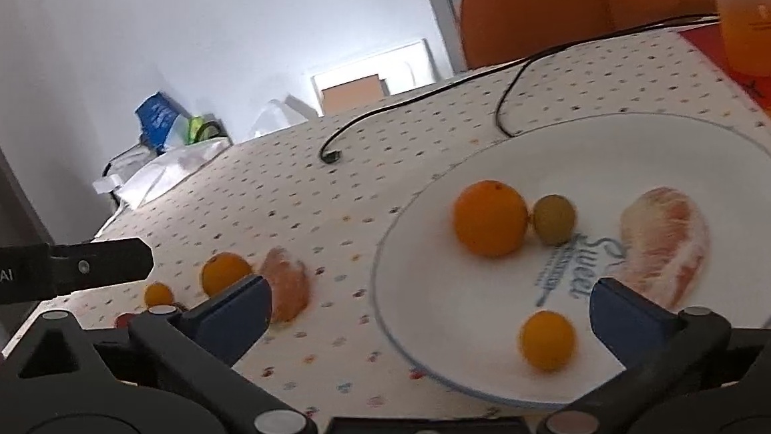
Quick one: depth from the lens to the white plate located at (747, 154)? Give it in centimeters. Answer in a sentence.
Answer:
Measured from the camera, the white plate located at (747, 154) is 21.6 centimeters away.
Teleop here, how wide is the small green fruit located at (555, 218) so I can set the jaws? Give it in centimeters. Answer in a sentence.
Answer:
The small green fruit located at (555, 218) is approximately 2.4 centimeters in width.
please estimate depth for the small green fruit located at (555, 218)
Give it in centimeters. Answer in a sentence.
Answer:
The estimated depth of the small green fruit located at (555, 218) from the camera is 25.1 centimeters.
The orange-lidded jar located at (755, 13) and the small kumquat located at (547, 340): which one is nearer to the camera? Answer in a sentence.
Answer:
Out of the orange-lidded jar located at (755, 13) and the small kumquat located at (547, 340), closest to the camera is the small kumquat.
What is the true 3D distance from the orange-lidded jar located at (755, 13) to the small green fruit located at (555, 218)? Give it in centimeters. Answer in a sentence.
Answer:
The real-world distance between the orange-lidded jar located at (755, 13) and the small green fruit located at (555, 218) is approximately 26.4 centimeters.
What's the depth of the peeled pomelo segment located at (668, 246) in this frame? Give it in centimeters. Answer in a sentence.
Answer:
From the viewpoint of this photo, the peeled pomelo segment located at (668, 246) is 20.0 centimeters away.
